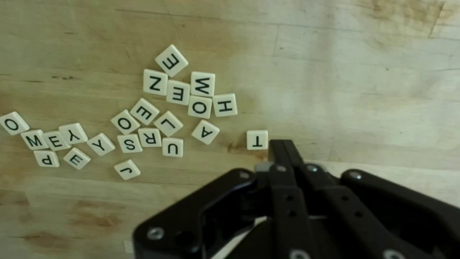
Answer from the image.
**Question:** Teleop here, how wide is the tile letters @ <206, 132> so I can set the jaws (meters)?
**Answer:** 0.019 meters

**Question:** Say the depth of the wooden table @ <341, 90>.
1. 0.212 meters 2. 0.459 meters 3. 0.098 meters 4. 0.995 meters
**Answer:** 1

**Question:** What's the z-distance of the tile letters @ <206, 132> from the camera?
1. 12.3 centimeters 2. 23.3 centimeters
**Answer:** 2

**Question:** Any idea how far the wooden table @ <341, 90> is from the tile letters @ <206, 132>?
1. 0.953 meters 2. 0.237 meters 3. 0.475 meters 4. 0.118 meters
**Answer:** 4

